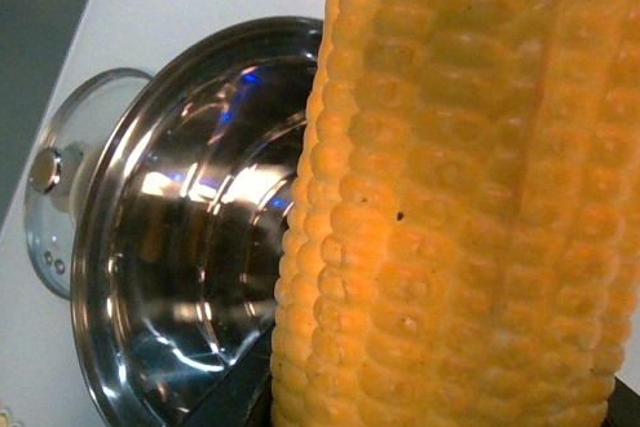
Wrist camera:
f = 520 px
Q1. Looking at this frame, how far are the fingertips from the pot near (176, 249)?
A1. 28.8cm

Q2. vertical distance from gripper axis to the corn (gripper frame)?
A2. 3.9cm up

Q3. Measure the sideways offset of the corn from the jaws.
A3. 0.4cm right

